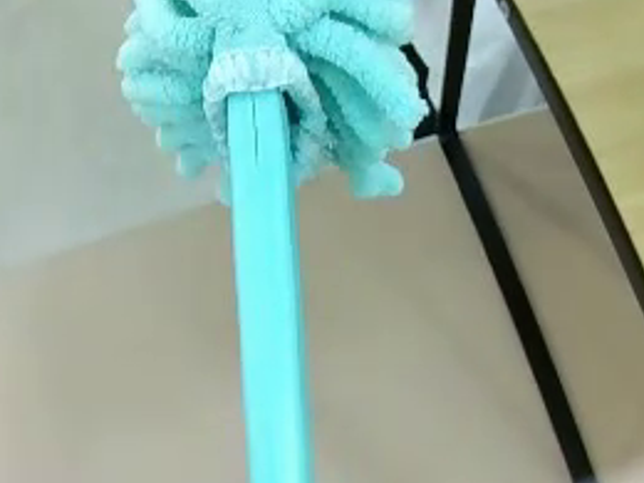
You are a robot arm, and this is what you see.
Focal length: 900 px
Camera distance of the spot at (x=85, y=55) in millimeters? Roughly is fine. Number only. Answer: 1574
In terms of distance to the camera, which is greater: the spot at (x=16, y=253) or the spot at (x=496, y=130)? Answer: spot at (x=16, y=253)
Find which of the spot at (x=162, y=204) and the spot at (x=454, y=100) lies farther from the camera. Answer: spot at (x=162, y=204)
